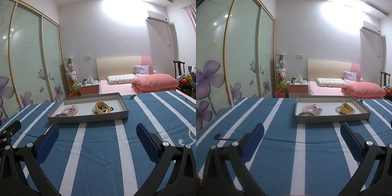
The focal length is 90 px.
Prompt: Depth to the table located at x=276, y=151, please. Measure in m.
Response: 0.217

Prompt: The point at x=366, y=85 and the point at x=346, y=52: which is further from the camera?
Response: point at x=346, y=52

Prompt: Work out how far the point at x=279, y=47 is from the camera's viewpoint. Measure in m.
Response: 2.116

Prompt: Which object, the point at x=315, y=61 or the point at x=311, y=146, has more distance to the camera?
Response: point at x=315, y=61

Prompt: In this picture, how far from the camera is the point at x=366, y=131 (m)?
Response: 0.240

